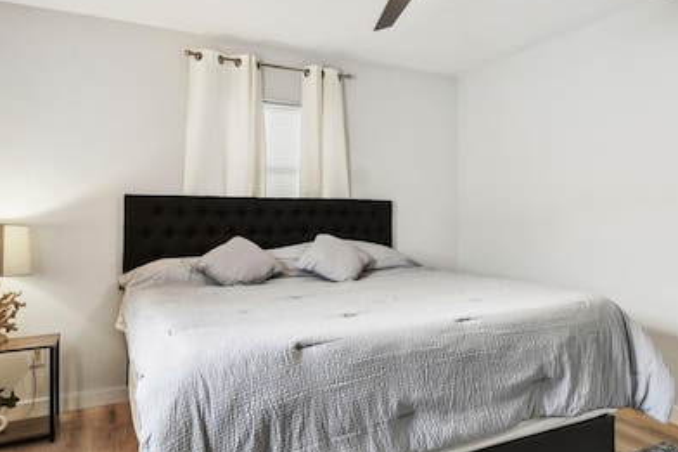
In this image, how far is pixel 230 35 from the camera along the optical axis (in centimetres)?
344

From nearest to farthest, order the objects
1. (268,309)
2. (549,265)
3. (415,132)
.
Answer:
1. (268,309)
2. (549,265)
3. (415,132)

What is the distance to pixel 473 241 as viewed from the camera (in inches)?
169

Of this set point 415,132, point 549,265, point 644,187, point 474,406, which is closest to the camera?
point 474,406

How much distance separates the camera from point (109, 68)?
3202 mm

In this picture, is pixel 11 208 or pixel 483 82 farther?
pixel 483 82

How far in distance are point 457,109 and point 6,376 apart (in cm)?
391

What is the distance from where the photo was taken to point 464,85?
4375 mm

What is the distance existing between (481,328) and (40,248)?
104 inches

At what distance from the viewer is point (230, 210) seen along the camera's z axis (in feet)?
11.4

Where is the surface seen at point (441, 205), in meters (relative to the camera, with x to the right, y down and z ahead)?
(0.94, -0.20, 4.42)

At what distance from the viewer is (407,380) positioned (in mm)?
1637

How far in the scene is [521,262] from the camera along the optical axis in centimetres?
380

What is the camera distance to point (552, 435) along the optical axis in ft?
6.40

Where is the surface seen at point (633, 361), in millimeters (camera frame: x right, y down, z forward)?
(1324, 601, 2167)

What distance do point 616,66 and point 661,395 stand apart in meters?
2.03

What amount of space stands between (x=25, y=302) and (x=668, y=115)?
12.9ft

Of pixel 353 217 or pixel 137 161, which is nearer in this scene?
pixel 137 161

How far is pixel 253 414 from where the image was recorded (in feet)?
4.56

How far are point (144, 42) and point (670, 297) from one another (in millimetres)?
3649

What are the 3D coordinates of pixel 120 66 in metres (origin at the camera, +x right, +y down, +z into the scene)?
(-1.43, -1.05, 3.23)

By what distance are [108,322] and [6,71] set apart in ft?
5.35
